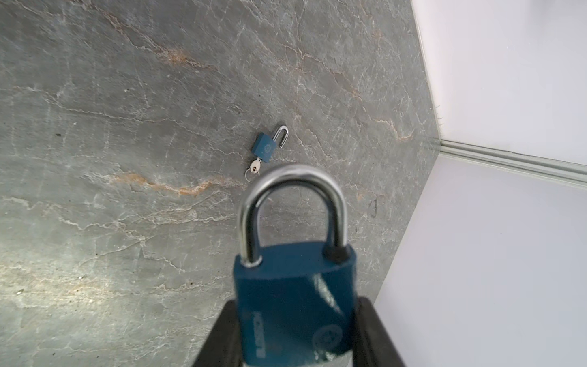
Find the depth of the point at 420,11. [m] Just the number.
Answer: 0.487
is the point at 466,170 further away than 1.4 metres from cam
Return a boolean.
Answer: False
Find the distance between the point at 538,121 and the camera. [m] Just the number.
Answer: 0.600
